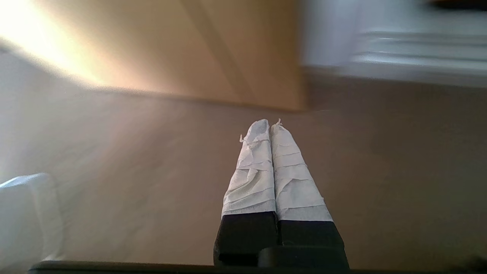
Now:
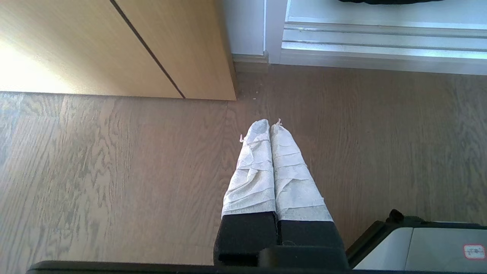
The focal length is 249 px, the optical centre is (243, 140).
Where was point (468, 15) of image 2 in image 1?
out of view
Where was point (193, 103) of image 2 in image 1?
[259, 110]
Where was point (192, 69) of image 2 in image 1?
[263, 79]
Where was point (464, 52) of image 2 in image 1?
out of view
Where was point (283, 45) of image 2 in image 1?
[360, 57]
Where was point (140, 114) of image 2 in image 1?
[209, 117]
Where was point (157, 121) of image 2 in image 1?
[223, 125]
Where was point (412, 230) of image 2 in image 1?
out of view
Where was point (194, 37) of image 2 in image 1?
[271, 49]
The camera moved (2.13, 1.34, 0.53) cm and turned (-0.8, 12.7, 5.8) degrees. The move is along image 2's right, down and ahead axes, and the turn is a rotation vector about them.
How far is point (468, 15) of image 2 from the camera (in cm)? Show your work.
Same point in image 1: out of view, so can't triangulate
Depth by eye ≈ 69.6 cm
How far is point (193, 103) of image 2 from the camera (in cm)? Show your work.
Same point in image 1: (259, 110)
Lens distortion: small
Without the rotation = (259, 110) rotated by (0.8, -12.7, -5.8) degrees = (200, 107)
Shift in x = 200 - 193 = 7 px, too small to triangulate
Depth by eye ≈ 75.6 cm
